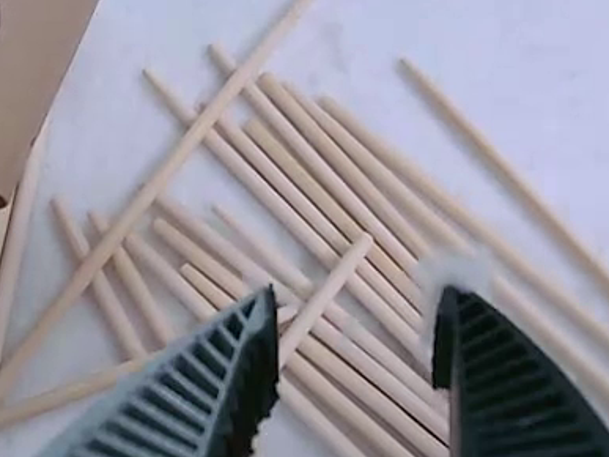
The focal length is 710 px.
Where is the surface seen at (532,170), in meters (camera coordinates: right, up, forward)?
(0.073, 0.018, 0.229)

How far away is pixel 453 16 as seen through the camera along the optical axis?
0.239 meters

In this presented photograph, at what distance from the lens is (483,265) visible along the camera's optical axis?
0.709ft

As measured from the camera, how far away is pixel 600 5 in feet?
0.810

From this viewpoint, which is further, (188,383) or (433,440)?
(433,440)

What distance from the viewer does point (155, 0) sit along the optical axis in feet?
0.743

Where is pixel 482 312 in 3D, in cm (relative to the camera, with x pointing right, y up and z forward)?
(3.1, -1.4, 12.6)

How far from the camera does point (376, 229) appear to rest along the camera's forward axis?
21.3 cm

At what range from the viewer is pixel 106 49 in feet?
0.723

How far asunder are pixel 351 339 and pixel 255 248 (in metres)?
0.037

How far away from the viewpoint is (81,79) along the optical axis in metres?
0.216

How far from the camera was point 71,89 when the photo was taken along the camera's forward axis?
215 millimetres

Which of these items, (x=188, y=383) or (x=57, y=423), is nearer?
(x=188, y=383)

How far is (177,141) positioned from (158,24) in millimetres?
41

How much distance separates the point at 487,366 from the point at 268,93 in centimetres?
13.2

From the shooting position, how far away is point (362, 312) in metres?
0.206

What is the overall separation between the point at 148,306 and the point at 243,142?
0.056 metres

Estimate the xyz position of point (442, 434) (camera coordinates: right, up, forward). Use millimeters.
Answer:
(37, -55, 198)

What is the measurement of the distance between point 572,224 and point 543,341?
0.039 metres

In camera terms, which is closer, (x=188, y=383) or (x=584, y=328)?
(x=188, y=383)

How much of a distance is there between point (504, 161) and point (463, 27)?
0.050 m
